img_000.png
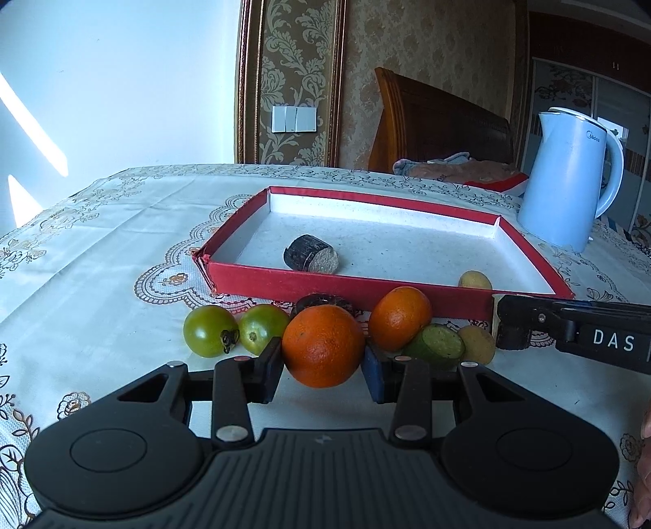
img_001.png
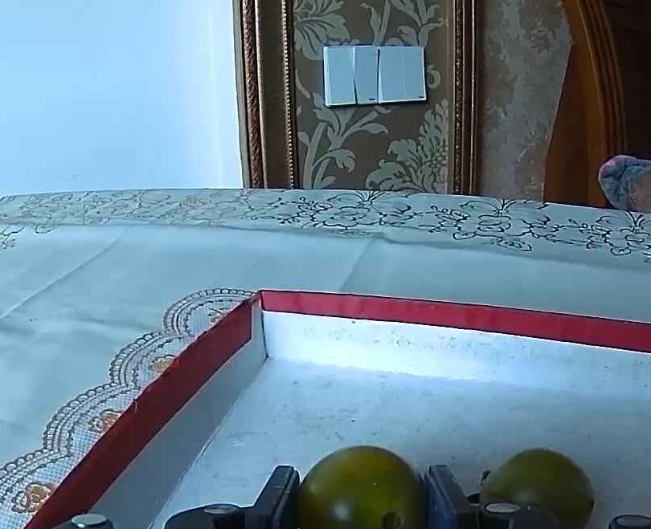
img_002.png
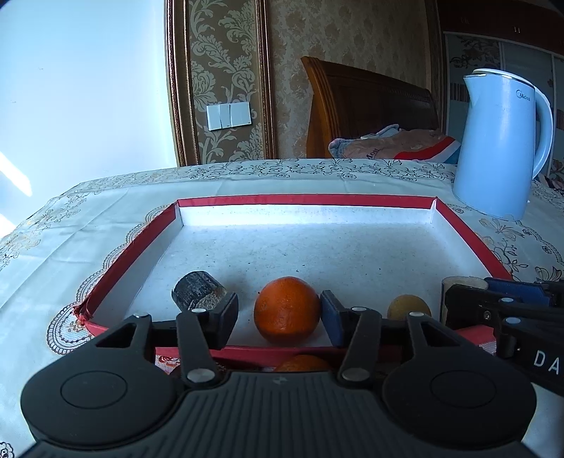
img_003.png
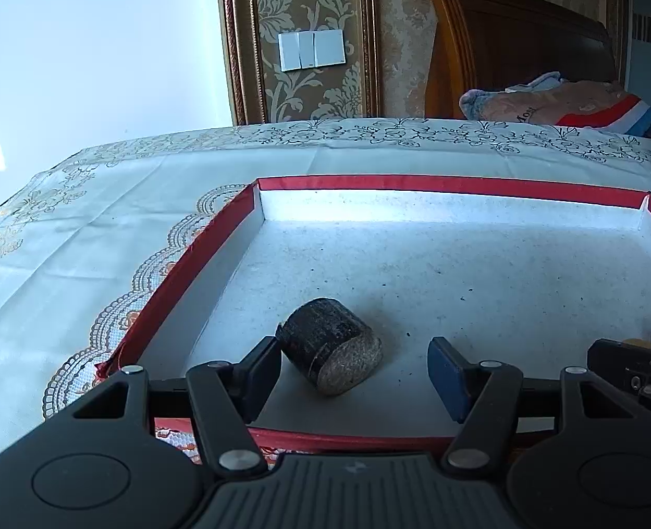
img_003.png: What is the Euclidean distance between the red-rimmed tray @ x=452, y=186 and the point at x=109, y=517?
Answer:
about 26.7 cm
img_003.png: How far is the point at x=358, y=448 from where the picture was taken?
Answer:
about 11.2 cm
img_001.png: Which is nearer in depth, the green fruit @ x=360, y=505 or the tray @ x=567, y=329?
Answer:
the green fruit
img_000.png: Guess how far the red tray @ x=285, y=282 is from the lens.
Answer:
about 21.4 cm
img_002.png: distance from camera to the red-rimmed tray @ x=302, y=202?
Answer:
about 29.1 cm
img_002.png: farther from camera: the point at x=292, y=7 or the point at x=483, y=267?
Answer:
the point at x=292, y=7
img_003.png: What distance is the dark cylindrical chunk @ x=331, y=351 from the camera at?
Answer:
about 14.4 cm
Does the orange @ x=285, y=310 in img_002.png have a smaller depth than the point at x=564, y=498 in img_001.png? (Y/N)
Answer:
Y
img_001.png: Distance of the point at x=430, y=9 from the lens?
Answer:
about 89.4 cm
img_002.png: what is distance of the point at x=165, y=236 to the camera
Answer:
about 27.0 cm
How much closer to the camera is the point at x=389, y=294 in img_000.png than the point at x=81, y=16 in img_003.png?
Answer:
36.7 cm
